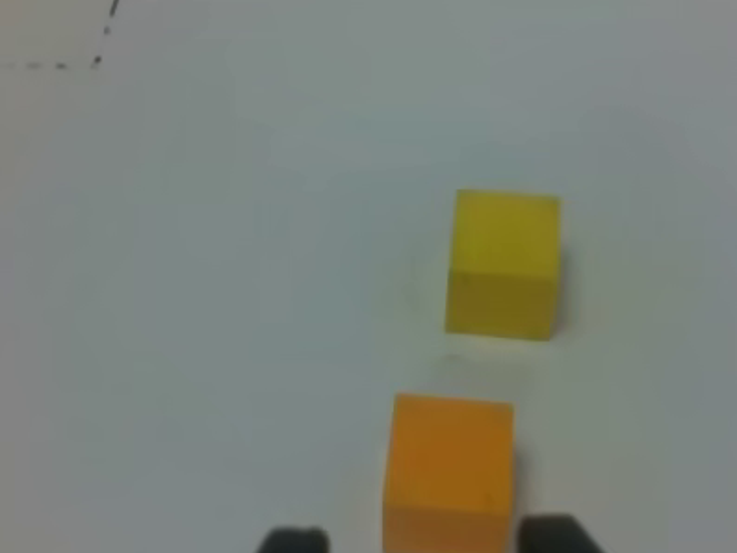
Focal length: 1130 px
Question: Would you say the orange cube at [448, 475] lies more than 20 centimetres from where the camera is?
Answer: Yep.

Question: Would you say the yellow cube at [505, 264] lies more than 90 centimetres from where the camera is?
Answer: Nope.

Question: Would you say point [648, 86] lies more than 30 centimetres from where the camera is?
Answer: Yep.

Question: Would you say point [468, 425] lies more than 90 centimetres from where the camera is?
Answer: Nope.

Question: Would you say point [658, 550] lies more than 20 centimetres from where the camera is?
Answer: Yep.

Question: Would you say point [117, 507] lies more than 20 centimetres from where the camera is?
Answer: Yep.

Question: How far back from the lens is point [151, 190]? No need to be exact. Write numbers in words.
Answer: Forty-nine centimetres.

